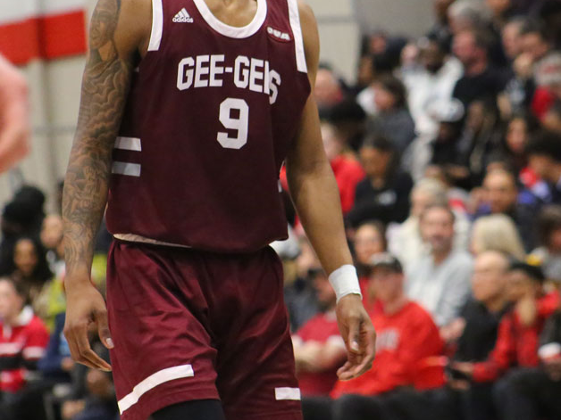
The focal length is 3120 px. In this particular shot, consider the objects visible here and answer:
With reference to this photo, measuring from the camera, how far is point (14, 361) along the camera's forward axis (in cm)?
2088

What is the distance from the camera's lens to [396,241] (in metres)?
19.9

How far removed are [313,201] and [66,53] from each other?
25964mm

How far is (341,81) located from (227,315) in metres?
17.4

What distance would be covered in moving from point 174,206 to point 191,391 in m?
0.59

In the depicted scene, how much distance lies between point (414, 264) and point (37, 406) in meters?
2.90

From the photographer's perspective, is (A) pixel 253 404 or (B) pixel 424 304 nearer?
(A) pixel 253 404

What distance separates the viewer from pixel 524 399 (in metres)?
16.3

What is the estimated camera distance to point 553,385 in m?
16.2

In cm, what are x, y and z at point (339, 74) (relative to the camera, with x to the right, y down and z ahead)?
(51, -119, 2732)

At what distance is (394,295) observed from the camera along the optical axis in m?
17.7

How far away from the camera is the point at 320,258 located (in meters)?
8.95

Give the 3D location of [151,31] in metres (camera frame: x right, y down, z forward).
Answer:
(-0.34, -0.48, 8.29)

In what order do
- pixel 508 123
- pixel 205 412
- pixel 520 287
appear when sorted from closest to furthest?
pixel 205 412, pixel 520 287, pixel 508 123

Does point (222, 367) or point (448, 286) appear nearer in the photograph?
point (222, 367)

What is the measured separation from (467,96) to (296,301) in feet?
13.1

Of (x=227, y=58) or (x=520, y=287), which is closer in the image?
(x=227, y=58)

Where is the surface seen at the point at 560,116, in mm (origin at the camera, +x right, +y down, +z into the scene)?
(1871, -626, 20777)

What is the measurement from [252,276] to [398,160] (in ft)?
44.6

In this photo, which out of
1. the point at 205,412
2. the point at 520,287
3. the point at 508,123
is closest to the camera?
the point at 205,412

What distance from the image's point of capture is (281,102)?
856cm

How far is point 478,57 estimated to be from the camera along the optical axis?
77.8 ft

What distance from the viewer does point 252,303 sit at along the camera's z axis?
8357 millimetres
